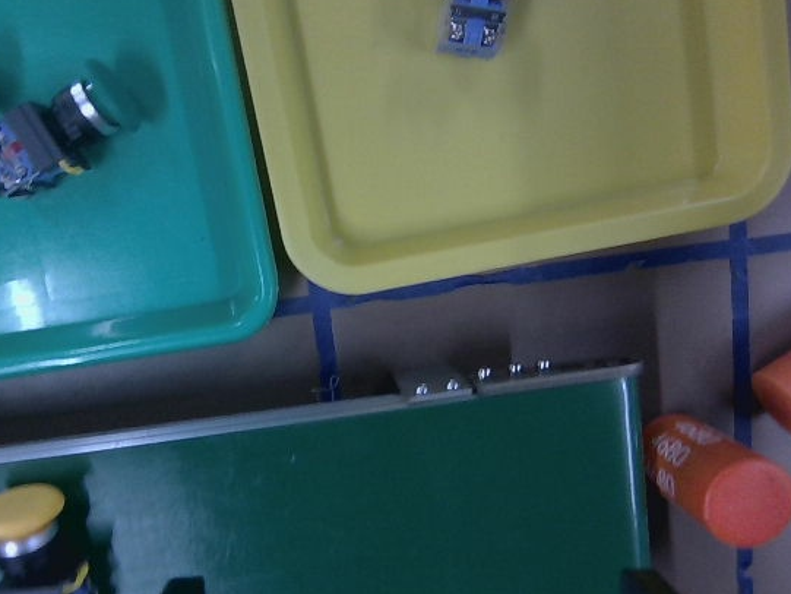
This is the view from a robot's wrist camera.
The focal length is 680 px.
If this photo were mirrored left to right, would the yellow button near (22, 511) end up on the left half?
No
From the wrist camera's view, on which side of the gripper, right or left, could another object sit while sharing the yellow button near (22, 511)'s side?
Left
